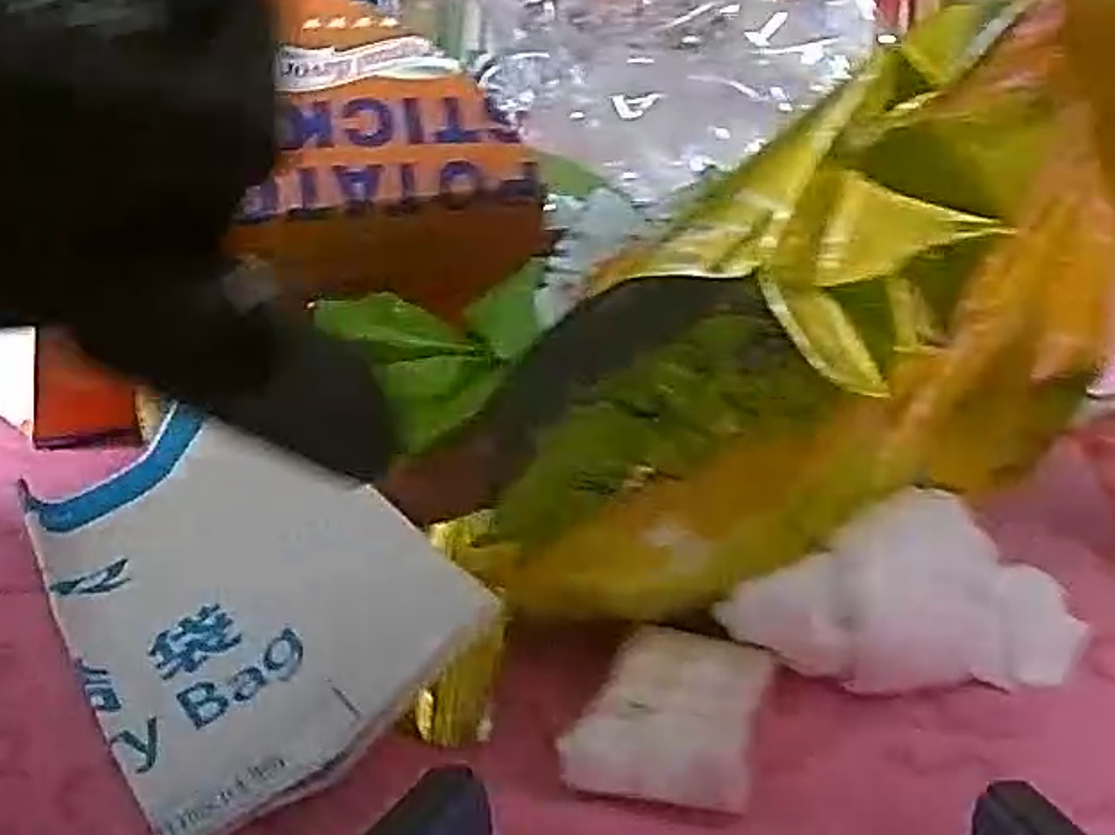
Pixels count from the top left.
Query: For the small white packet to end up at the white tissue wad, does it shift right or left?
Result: right
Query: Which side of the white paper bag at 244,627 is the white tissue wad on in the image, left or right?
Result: right
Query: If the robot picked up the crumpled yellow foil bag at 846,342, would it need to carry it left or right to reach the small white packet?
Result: left
